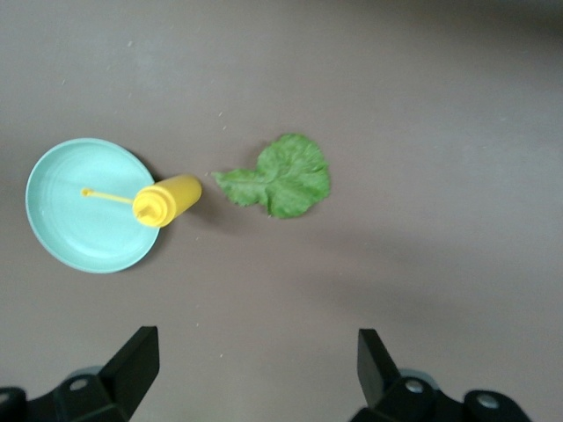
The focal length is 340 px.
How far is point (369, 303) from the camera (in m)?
0.553
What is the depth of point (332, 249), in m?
0.535
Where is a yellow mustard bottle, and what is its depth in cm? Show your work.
Location: (168, 199)
Opposite edges: (154, 183), (179, 215)
Apparent size = √((179 − 154)² + (215 − 183)²) = 41 px
Real size ≈ 4.7 cm
Distance = focal length × real size ÷ apparent size = 340 × 4.7 ÷ 41 = 39.0 cm
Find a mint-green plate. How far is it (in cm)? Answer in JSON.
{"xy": [80, 229], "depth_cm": 52.3}
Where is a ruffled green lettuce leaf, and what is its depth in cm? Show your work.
Location: (281, 176)
Opposite edges: (238, 204), (324, 157)
Apparent size = √((324 − 238)² + (204 − 157)²) = 98 px
Real size ≈ 14.6 cm
Distance = focal length × real size ÷ apparent size = 340 × 14.6 ÷ 98 = 50.7 cm
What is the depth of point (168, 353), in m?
0.570
